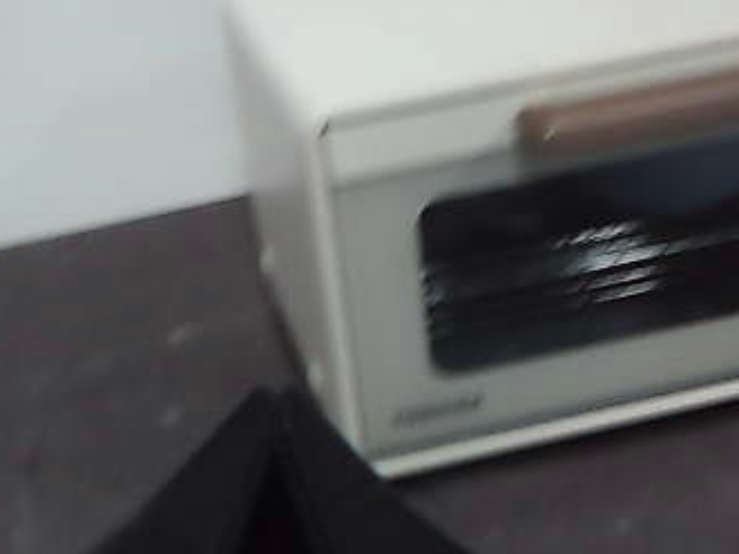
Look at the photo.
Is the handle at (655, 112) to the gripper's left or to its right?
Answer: right
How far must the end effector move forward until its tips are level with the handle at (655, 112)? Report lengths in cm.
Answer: roughly 23.8 centimeters
